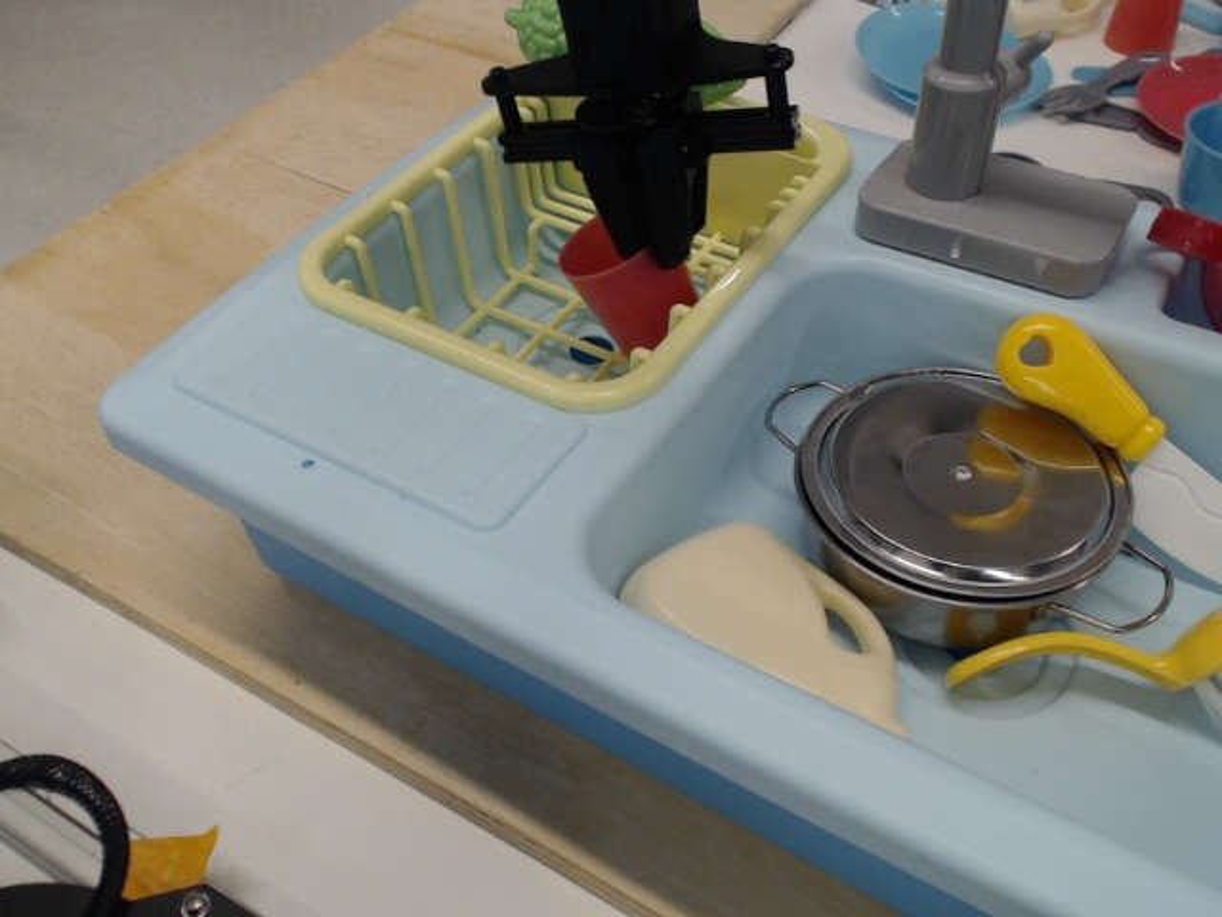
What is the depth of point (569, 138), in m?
0.38
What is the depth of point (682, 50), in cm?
36.5
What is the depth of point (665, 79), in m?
0.35
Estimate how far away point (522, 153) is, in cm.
39.3
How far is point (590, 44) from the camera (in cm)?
35.0
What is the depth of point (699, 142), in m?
0.37
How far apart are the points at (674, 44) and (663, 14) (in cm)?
1.3
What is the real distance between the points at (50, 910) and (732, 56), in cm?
29.3
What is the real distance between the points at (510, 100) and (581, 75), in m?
0.04
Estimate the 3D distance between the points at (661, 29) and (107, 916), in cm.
27.8
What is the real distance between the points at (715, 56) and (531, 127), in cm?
6.8
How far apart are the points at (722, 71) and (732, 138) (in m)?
0.02
